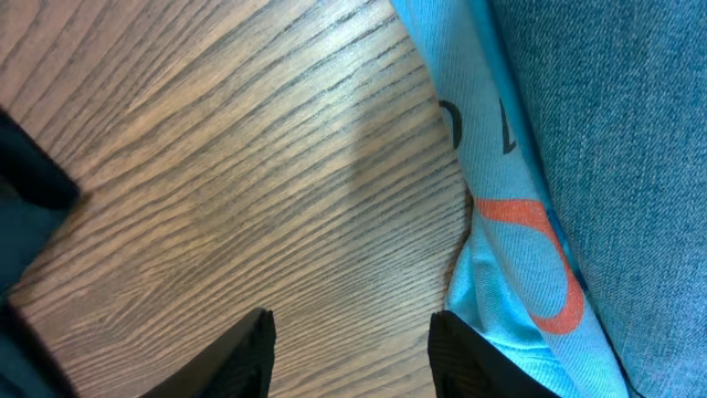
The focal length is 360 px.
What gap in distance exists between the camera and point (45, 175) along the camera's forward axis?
0.578 ft

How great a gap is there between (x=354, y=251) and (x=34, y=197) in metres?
0.167

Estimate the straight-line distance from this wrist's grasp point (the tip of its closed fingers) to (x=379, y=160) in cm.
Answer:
7.4

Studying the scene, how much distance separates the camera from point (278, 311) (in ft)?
0.632

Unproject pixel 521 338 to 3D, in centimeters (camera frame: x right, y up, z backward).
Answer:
(7.4, -6.1, -15.3)

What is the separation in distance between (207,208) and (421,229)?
0.331 ft

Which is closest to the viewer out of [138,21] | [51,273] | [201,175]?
[138,21]

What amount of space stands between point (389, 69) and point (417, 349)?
14.2cm

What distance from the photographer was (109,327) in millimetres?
222

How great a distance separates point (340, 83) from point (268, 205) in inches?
2.53

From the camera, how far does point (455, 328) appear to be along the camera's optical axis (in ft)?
0.256

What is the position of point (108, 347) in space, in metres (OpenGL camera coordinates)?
(-0.157, -0.098, -0.231)

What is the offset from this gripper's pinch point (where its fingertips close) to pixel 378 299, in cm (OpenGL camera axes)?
(1.4, -1.6, -8.4)

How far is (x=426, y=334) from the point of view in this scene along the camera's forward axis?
0.184 m

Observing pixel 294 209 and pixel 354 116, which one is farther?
pixel 294 209

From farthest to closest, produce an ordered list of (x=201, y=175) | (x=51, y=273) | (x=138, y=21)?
(x=51, y=273) → (x=201, y=175) → (x=138, y=21)

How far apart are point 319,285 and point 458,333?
113mm

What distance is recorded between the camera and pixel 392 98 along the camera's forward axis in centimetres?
13.6

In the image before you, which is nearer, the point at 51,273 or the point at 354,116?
the point at 354,116

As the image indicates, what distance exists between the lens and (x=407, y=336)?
0.186 m

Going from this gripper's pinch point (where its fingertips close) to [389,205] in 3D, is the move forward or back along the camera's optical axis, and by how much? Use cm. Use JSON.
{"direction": "forward", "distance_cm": 6.1}

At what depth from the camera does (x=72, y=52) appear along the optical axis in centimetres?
14.8

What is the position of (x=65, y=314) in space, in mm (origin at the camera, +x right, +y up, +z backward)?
(-179, -74, -223)

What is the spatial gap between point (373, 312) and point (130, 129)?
0.471 feet

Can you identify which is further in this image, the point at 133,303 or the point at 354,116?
the point at 133,303

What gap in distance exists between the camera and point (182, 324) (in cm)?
21.0

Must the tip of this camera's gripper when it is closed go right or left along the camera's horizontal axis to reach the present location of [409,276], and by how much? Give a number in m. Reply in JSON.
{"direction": "right", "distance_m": 0.028}
